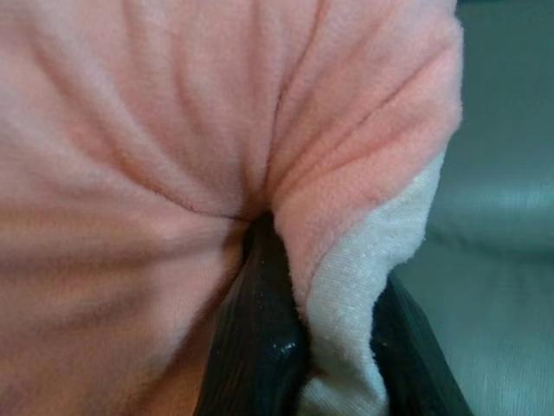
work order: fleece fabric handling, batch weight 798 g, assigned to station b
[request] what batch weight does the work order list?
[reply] the work order lists a batch weight of 798 g.
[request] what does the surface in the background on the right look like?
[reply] smooth, slightly shiny, dark teal
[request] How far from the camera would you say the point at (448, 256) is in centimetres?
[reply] 29 centimetres
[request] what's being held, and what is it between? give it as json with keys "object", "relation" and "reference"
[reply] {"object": "pink fabric", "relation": "between", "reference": "black gripper fingers"}
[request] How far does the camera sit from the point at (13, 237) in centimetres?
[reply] 7 centimetres
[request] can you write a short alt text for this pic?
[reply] gripper pinching soft pink fabric
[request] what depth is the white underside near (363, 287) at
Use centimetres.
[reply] 6 centimetres
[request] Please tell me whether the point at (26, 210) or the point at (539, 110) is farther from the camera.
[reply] the point at (539, 110)
